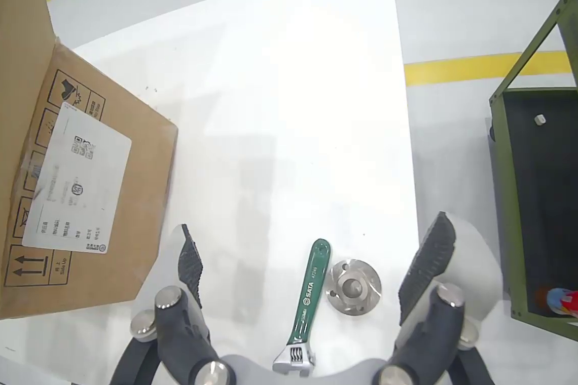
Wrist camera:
I need the width of the round metal flange at x=351, y=286. I need it in mm.
57
The green metal rack or the round metal flange at x=351, y=286, which one's closer?
round metal flange
